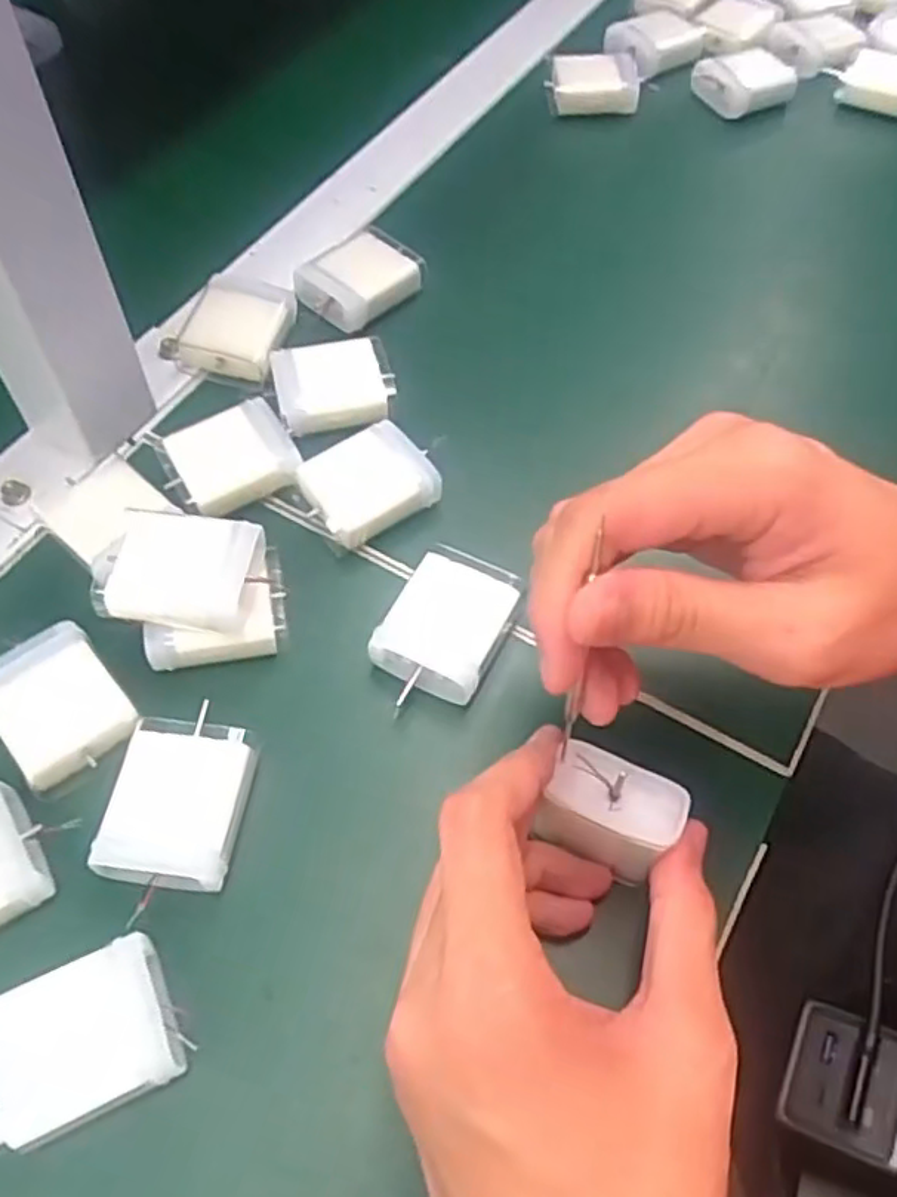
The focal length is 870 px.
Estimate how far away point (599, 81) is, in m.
0.495
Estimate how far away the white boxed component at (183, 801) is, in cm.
28.5
